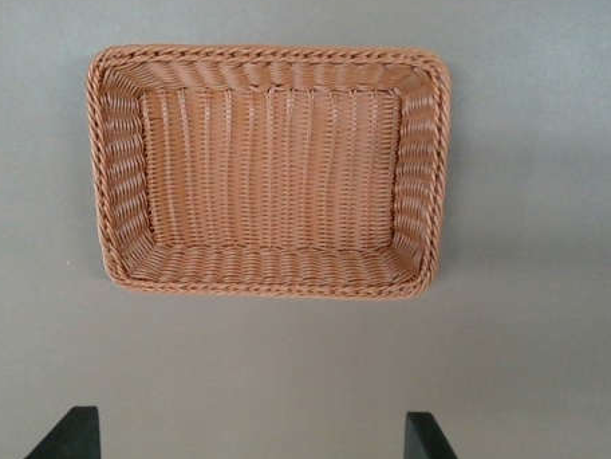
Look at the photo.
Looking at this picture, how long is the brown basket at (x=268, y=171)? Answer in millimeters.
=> 344 mm.
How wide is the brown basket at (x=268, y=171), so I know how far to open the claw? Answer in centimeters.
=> 24.3 cm.
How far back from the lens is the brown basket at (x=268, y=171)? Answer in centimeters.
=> 56.7 cm.
